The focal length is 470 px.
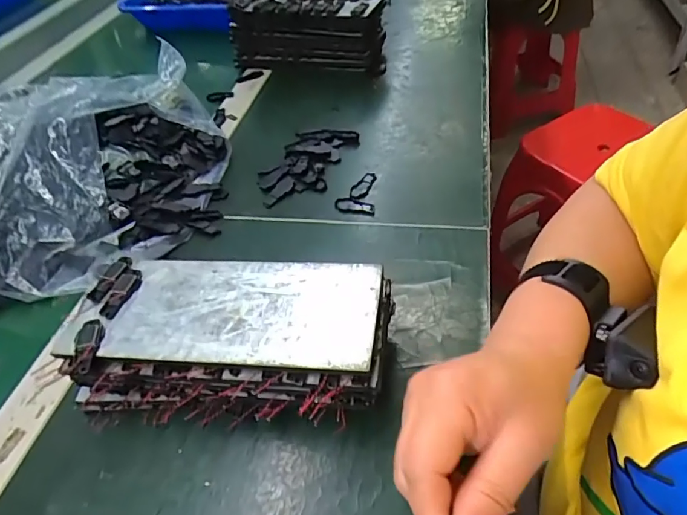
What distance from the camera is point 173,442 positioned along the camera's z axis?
30.8 centimetres

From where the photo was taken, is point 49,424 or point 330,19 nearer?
point 49,424

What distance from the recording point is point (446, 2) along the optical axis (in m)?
0.762

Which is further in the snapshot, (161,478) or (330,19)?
(330,19)

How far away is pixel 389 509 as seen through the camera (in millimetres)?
260

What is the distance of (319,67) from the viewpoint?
2.086 feet

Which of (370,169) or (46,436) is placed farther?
(370,169)

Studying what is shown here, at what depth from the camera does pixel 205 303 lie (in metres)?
0.307

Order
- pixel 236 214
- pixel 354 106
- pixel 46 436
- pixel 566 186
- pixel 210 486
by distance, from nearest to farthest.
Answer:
pixel 210 486 < pixel 46 436 < pixel 236 214 < pixel 354 106 < pixel 566 186

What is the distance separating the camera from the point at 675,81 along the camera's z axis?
1815mm

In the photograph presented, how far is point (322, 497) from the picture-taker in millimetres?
270

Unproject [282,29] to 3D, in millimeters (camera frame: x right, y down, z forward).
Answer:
(-81, -310, 638)

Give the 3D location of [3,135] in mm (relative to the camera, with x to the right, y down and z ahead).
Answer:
(-295, -106, 423)

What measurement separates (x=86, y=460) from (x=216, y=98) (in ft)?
1.590

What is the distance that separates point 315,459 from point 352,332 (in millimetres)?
82

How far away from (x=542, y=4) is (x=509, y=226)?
2.141 ft

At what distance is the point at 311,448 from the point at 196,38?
0.804m

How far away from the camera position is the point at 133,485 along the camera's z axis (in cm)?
29.3

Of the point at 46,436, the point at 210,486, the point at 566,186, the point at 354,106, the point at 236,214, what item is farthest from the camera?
the point at 566,186

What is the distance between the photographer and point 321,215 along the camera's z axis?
1.444 ft

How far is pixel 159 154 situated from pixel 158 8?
1.529 ft

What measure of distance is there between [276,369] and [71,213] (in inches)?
9.52

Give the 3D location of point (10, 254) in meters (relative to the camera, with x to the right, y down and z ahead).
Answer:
(-0.269, -0.002, 0.393)
